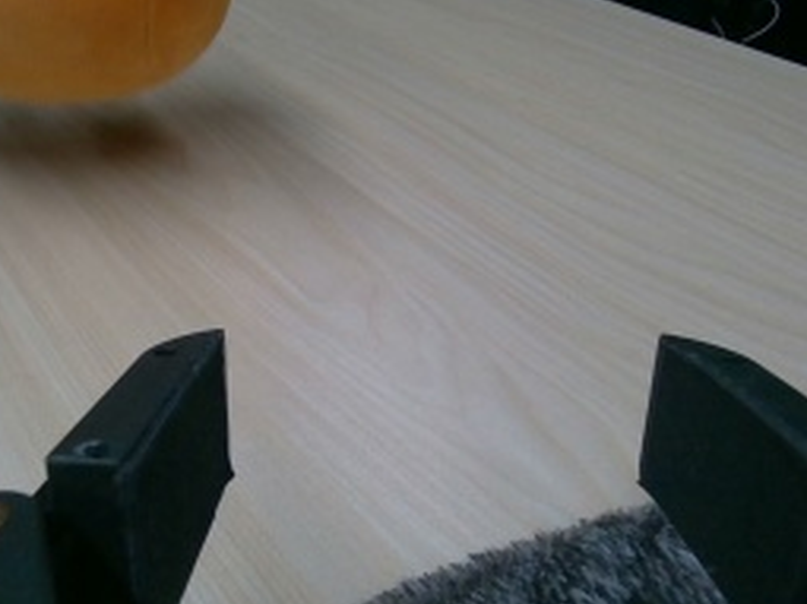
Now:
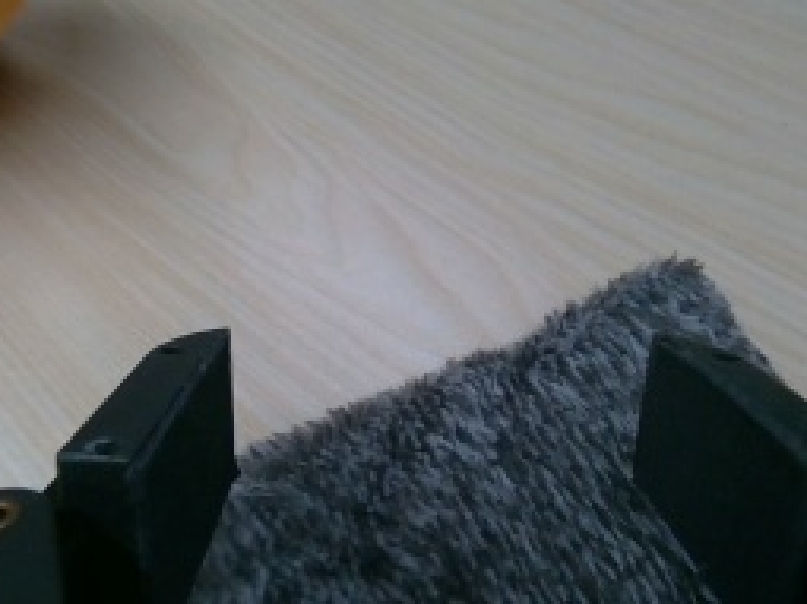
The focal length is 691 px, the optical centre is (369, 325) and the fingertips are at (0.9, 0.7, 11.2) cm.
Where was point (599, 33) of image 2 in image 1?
[687, 214]
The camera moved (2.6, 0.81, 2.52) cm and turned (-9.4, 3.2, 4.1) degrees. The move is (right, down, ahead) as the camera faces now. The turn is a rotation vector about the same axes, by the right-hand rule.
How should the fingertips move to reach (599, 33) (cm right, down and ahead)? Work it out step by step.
Same point in image 1: (687, 214)
Lens distortion: small
With the camera's turn undone = (687, 214) rotated by (9.4, -3.2, -4.1) degrees = (641, 76)
Shift in y = 76 - 33 = 43 px
Pixels from centre = 76 - 325 = -249 px
Depth = (focal length * move down - pixels from centre * move ahead) / shift = (691 * 0.81 - (-249) * 2.52) / 43 = (559.71 - (-627.48)) / 43 = 1187.19 / 43 = 27.6 cm
Right of the camera = (x - centre x) * depth / focal length = (599 - 369) * 27.6 / 691 = 9.2 cm
Down from the camera = (y - centre y) * depth / focal length = (33 - 325) * 27.6 / 691 = -11.7 cm
From the fingertips = (right, down, depth) - fingertips = (9.2, -11.7, 27.6) - (0.9, 0.7, 11.2) = (8.3, -12.4, 16.4) cm
If I closed now, would that point be between the fingertips? no
